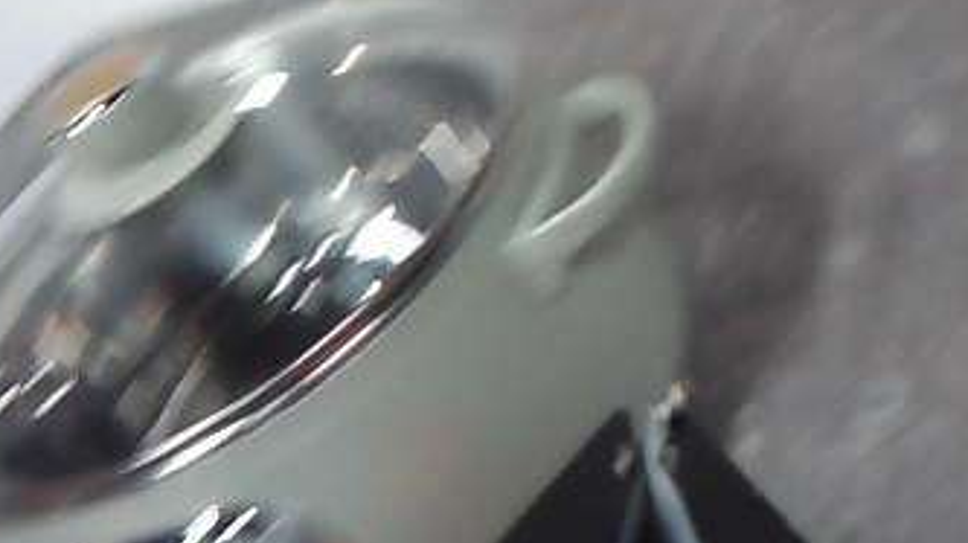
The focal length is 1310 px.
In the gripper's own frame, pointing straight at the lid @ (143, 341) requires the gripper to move down.
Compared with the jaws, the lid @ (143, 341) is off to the left.
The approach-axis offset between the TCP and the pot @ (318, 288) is 377mm.
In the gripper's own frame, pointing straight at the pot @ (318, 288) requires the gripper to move down.
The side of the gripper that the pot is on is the left.
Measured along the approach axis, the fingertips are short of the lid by 345mm.
